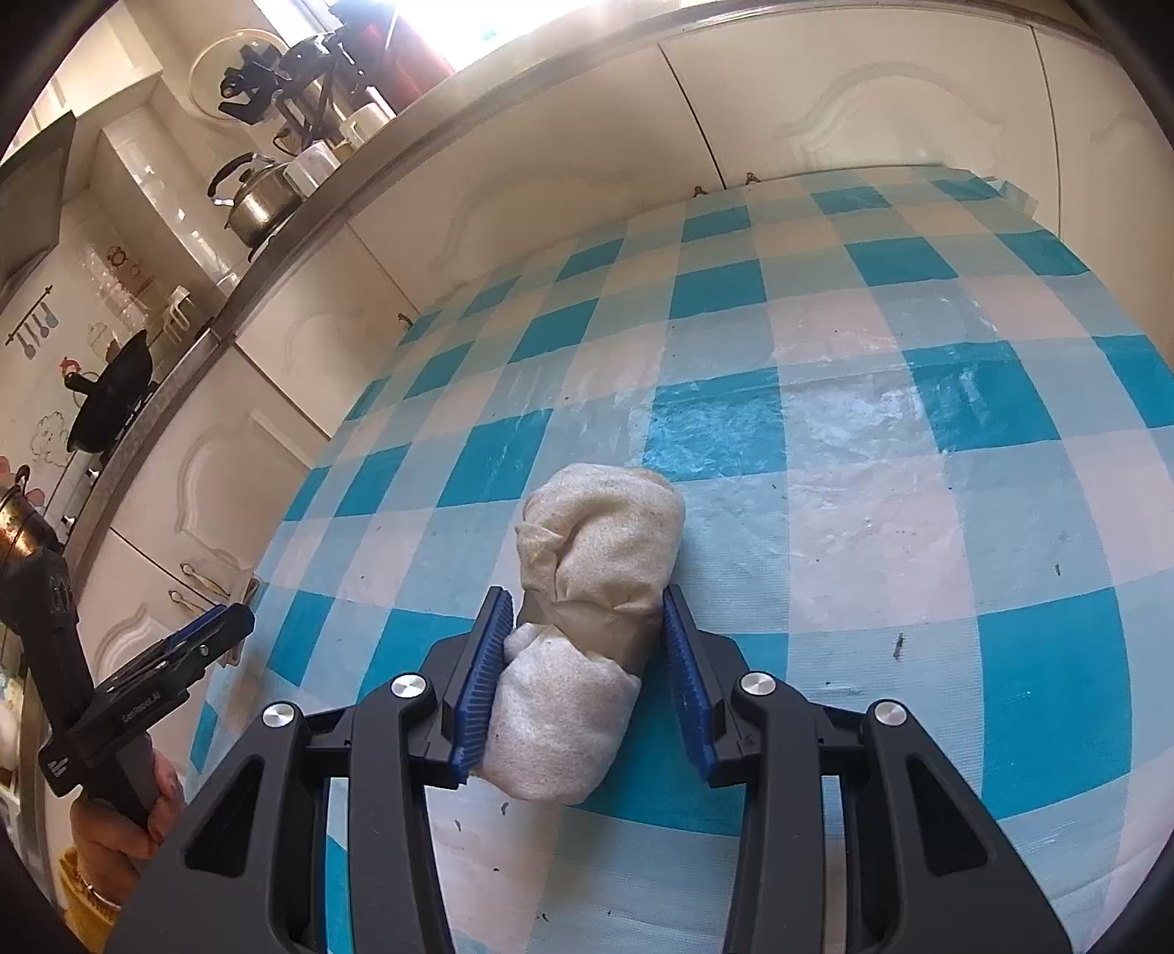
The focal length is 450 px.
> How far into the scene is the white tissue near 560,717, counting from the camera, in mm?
The camera is 91 millimeters from the white tissue near 560,717.
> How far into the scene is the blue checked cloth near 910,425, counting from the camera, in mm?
The camera is 128 millimeters from the blue checked cloth near 910,425.
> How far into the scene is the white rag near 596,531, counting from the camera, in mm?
The camera is 118 millimeters from the white rag near 596,531.
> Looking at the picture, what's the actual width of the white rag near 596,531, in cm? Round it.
I'd put it at 4 centimeters.
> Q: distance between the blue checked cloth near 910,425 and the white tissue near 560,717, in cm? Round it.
The distance is about 14 centimeters.
